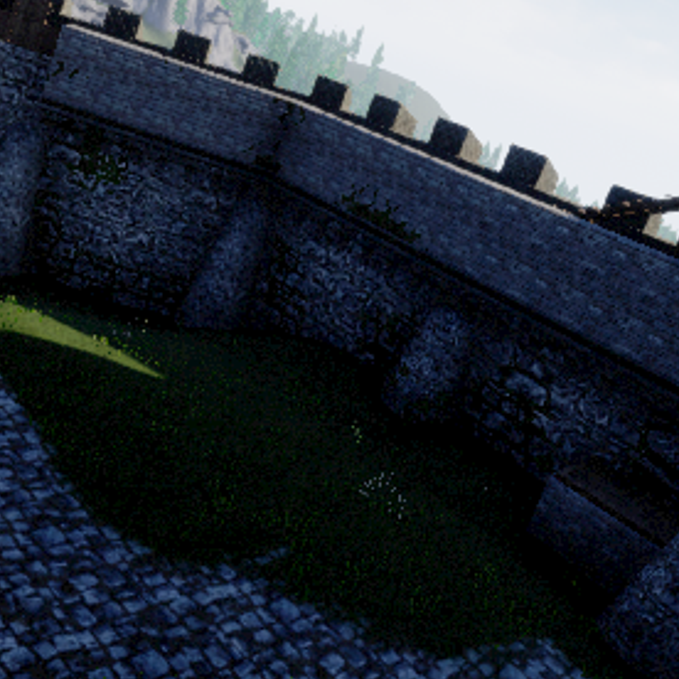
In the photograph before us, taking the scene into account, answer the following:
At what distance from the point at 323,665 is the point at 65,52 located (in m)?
20.3

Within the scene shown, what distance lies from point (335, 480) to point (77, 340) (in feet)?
24.3

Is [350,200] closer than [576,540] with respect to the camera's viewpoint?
No

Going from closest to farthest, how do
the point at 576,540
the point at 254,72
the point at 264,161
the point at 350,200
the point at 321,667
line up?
the point at 321,667
the point at 576,540
the point at 350,200
the point at 264,161
the point at 254,72

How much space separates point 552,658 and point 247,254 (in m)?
15.7

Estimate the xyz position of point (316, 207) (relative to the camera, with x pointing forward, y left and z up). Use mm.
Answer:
(25305, 800, 4427)

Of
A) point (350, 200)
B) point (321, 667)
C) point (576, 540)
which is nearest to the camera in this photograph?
point (321, 667)

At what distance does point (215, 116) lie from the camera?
25563 mm

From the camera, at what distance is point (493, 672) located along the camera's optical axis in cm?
1442

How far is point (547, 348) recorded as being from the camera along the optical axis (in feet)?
70.5

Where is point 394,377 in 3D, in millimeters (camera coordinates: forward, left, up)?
(23018, -1480, -826)

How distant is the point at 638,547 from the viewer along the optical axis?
1820cm

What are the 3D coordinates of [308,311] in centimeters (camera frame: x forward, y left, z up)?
(2634, 108, 115)

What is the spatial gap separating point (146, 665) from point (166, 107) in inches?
736

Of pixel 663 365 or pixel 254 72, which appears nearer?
pixel 663 365

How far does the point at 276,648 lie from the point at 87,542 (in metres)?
3.34

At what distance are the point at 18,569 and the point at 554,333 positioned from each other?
1393cm

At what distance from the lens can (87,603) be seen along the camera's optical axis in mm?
11957

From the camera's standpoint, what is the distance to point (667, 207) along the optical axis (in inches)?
832

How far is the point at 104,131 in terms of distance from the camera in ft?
85.2

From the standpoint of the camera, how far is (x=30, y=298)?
24.7 m

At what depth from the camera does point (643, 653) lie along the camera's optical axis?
53.3 ft

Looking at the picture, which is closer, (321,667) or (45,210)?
(321,667)
